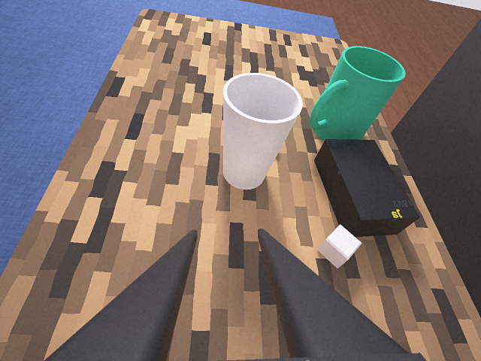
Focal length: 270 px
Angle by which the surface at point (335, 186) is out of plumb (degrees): 0
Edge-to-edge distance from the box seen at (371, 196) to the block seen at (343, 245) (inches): 0.3
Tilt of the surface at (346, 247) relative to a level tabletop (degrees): 0
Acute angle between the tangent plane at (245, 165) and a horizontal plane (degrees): 84
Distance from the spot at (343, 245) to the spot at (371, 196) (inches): 2.4
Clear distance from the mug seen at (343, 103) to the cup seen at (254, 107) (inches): 2.4
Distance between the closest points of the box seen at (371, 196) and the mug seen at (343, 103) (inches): 0.9
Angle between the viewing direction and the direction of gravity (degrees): 38
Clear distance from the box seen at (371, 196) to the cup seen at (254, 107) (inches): 2.5
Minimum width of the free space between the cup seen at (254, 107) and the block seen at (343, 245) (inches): 3.4
